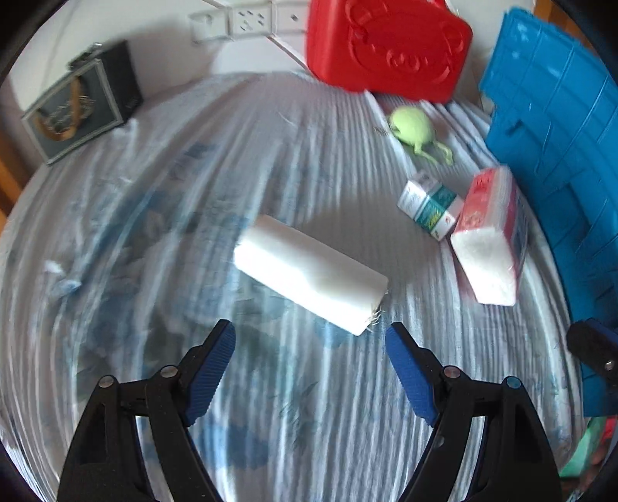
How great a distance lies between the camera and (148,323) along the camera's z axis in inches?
6.31

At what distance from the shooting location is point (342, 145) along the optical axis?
27.0 cm

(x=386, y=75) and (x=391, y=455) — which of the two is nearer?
(x=391, y=455)

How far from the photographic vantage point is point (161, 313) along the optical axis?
16.6cm

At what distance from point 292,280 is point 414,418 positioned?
144 millimetres

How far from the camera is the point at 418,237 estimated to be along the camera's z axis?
214mm

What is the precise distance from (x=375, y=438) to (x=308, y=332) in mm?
100

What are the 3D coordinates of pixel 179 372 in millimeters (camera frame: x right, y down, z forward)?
(-47, 40, 70)

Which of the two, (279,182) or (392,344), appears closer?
(392,344)

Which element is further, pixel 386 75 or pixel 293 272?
pixel 386 75

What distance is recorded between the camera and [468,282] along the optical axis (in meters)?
0.195

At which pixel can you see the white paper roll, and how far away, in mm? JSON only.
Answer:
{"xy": [309, 273], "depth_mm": 148}

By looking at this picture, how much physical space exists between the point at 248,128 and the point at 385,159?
18.6cm

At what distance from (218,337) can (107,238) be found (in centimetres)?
20.8

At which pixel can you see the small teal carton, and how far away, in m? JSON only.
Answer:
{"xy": [429, 206], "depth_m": 0.197}

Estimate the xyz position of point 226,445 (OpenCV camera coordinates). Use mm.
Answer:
(-59, 132, 125)

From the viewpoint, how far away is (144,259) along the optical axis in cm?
18.5

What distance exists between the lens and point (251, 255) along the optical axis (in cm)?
15.6

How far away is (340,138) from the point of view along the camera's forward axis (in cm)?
27.7
